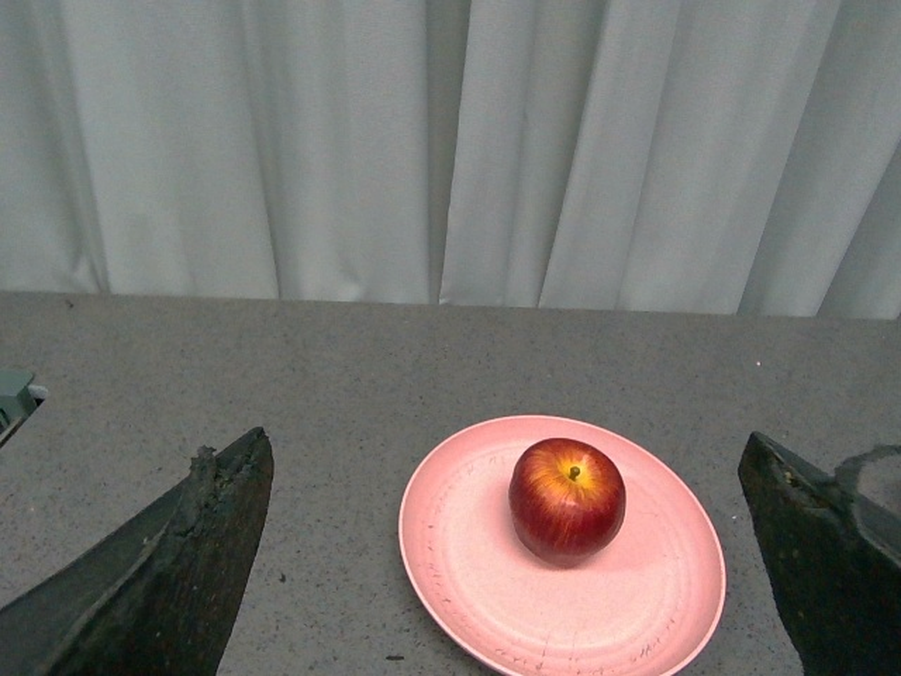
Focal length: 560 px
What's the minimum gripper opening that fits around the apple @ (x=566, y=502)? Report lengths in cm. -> Close to 7.8 cm.
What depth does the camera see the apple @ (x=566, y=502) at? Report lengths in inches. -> The camera is 14.1 in from the apple @ (x=566, y=502).
